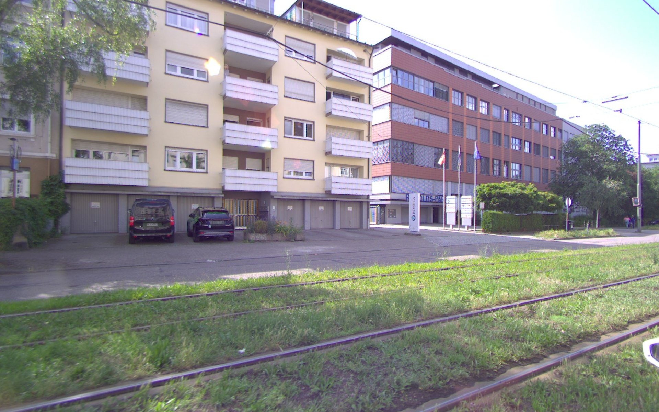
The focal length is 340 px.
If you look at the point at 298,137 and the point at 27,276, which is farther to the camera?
the point at 298,137

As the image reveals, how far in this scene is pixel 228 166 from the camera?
21176 millimetres

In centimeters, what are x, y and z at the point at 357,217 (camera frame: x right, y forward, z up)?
(207, 2776, -73)

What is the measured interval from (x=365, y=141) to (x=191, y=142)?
41.6ft

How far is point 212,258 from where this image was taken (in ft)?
40.3

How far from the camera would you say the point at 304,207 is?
25.0m

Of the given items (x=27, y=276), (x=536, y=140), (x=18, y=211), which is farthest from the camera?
(x=536, y=140)

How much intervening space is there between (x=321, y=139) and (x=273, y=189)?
5.40m

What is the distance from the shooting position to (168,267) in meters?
9.89

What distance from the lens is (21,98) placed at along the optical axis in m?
12.4

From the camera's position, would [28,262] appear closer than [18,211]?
Yes

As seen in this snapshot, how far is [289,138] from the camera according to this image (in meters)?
24.4

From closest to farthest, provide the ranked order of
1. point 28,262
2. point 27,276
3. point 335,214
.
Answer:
point 27,276 < point 28,262 < point 335,214

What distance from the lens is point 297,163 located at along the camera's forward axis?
2485cm

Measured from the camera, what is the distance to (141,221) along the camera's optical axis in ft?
48.5

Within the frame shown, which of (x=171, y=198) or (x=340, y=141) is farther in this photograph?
(x=340, y=141)

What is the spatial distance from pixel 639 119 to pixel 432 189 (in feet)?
70.5

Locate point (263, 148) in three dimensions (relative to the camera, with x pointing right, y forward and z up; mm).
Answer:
(-4934, 24350, 4133)

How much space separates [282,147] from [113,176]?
10.5m

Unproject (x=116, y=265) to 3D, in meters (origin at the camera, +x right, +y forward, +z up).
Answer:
(-6.68, 10.49, -1.69)

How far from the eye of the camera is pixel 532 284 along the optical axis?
6679 millimetres

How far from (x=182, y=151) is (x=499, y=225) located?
25.3m

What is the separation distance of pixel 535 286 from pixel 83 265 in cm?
1205
